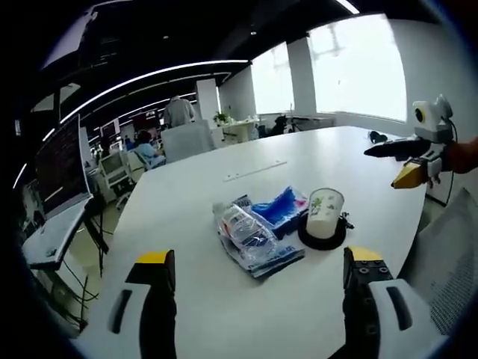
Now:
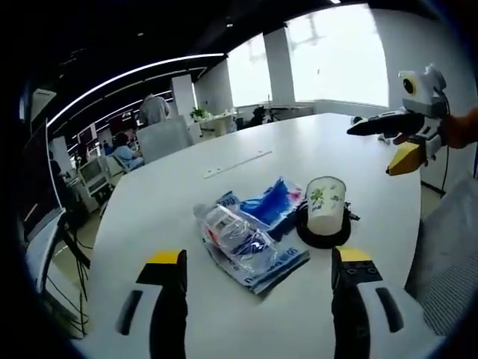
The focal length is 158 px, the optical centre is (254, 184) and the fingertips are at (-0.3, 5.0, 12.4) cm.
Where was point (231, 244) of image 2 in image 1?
[241, 236]
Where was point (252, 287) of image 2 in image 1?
[252, 271]
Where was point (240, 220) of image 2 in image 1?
[250, 217]
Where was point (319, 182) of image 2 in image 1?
[320, 193]
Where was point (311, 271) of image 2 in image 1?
[306, 266]
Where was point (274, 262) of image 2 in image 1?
[273, 255]
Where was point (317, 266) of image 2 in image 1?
[310, 263]
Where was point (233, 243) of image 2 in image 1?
[242, 235]
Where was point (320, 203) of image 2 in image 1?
[318, 210]
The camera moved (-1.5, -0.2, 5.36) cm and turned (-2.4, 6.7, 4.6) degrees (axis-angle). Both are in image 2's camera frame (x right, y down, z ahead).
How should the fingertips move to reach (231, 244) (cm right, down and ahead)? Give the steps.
Match in image 1: (241, 236)
Lens distortion: too large to triangulate
Estimated depth ≈ 20.2 cm
Right of the camera ≈ -3.1 cm
Down from the camera ≈ 8.2 cm
Offset = (right, down, depth) - fingertips = (-3.1, 8.2, 20.2) - (-0.3, 5.0, 12.4) = (-2.8, 3.2, 7.8) cm
Would closing now pinch that exact spot? no
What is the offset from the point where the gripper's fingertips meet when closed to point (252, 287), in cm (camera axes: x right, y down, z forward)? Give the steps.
Match in image 1: (252, 271)
Lens distortion: too large to triangulate
Estimated depth ≈ 16.1 cm
Right of the camera ≈ -0.2 cm
Down from the camera ≈ 12.4 cm
Offset = (right, down, depth) - fingertips = (-0.2, 12.4, 16.1) - (-0.3, 5.0, 12.4) = (0.1, 7.4, 3.7) cm
Would closing now pinch that exact spot? no
